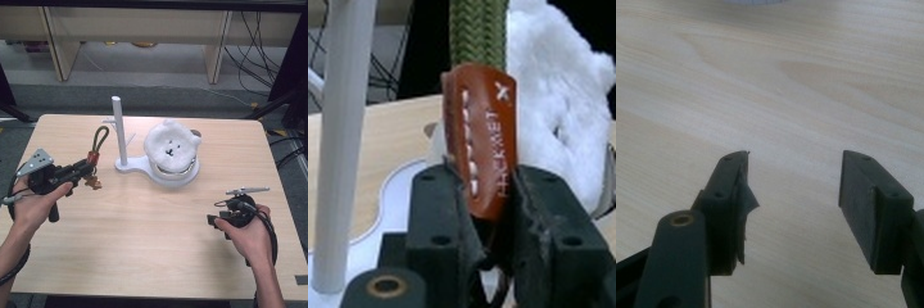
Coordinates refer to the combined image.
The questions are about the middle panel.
[request] Pick the farther one: the spot at pixel (x=318, y=302) or the white plush toy near (x=561, y=114).
[reply] The white plush toy near (x=561, y=114).
[request] Which is nearer to the camera, would you say: the white stand near (x=341, y=102) or the spot at pixel (x=579, y=137)?
[reply] The white stand near (x=341, y=102).
[request] For this image, determine the depth of the spot at pixel (x=515, y=75).
[reply] 269 mm.
[request] Give me the range from the camera to the spot at pixel (x=464, y=68).
[reply] 104 mm.
